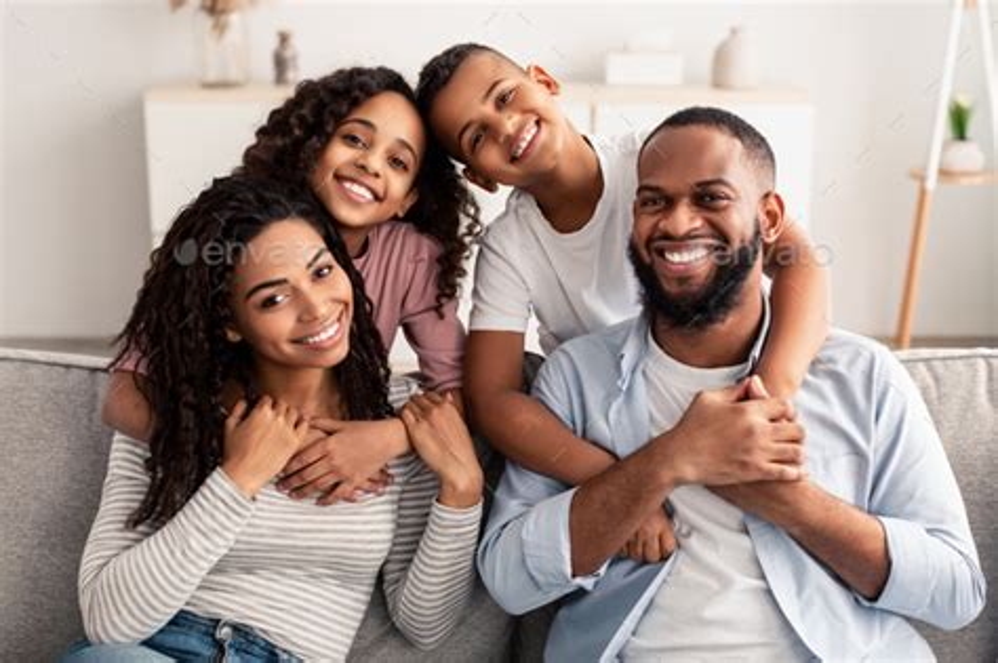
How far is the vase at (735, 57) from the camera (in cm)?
385.0
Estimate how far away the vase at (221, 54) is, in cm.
389.6
